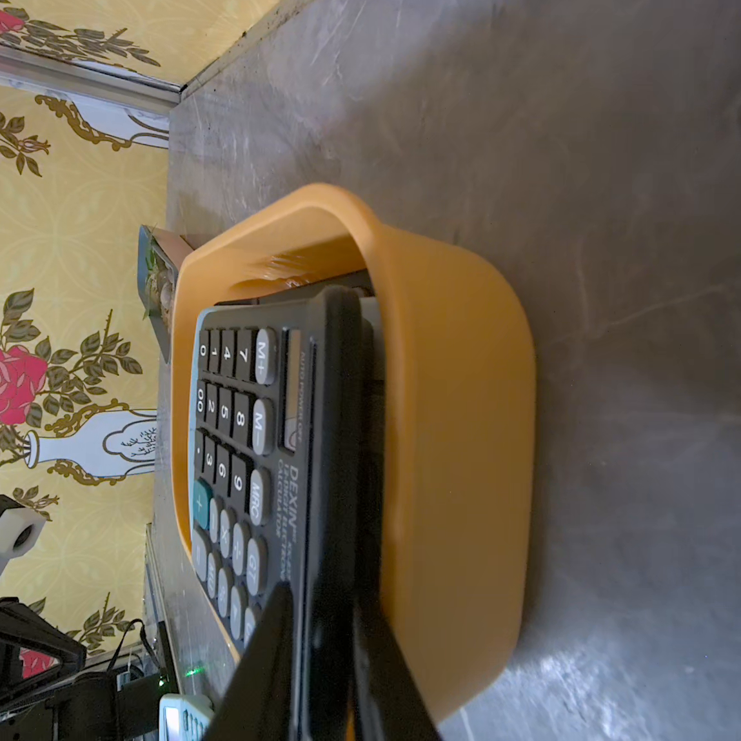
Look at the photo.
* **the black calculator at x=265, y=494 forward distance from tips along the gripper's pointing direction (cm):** 2.0
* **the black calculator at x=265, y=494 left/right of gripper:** left
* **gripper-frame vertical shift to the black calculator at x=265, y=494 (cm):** 1.0 up
